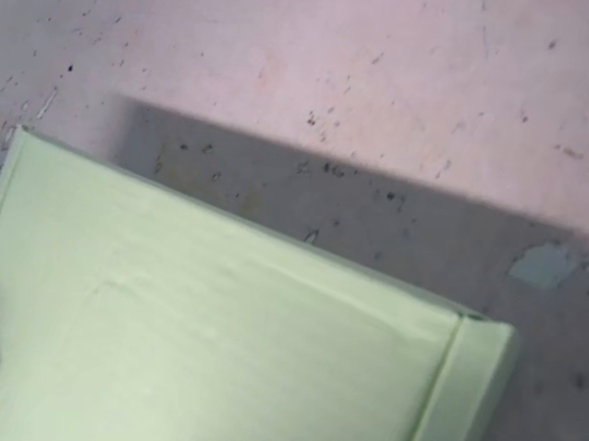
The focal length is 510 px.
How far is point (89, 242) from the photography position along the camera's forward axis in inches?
5.34

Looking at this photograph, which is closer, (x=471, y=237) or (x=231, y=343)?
(x=231, y=343)

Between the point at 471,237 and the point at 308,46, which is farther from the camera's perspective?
the point at 308,46

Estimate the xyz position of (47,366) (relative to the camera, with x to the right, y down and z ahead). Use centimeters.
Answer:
(-6.7, 3.7, 13.2)

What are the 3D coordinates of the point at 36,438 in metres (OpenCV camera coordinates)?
(-0.069, 0.054, 0.128)

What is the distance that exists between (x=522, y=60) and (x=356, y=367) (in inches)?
3.60

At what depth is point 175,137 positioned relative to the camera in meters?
0.192

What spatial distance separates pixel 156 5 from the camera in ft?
0.704

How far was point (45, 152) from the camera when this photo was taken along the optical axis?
15.5 cm

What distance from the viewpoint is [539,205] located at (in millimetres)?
128

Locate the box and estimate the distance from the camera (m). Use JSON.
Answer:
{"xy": [193, 395], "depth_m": 0.106}

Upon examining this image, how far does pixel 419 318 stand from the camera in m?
0.089

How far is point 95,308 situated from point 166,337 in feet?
0.086

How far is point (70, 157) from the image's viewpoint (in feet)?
0.486

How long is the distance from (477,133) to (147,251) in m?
0.089

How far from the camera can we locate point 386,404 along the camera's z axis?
0.087m

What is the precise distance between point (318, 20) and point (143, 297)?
0.338 ft

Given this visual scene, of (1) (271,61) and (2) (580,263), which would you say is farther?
(1) (271,61)
